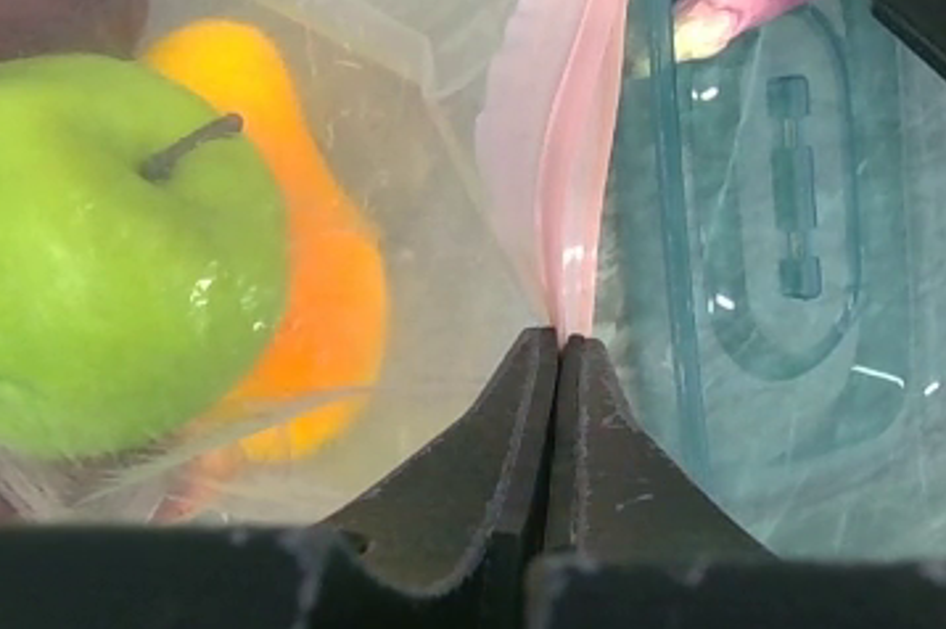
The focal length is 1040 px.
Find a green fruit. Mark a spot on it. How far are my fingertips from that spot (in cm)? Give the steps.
Where the fingertips would meet: at (567, 357), depth: about 14.9 cm
Green fruit: at (70, 292), depth: about 18.3 cm
Forward = object depth - fingertip depth = 18.3 - 14.9 = 3.4 cm
Right of the fingertips: about -9.0 cm
Down from the fingertips: about -0.7 cm
Distance = sqrt(forward^2 + right^2 + down^2) = sqrt(3.4^2 + (-9.0)^2 + (-0.7)^2) = 9.6 cm
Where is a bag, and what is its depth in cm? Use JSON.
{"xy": [175, 202], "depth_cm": 20.2}
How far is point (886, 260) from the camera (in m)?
0.531
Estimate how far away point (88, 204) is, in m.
0.186
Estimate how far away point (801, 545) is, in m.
0.513
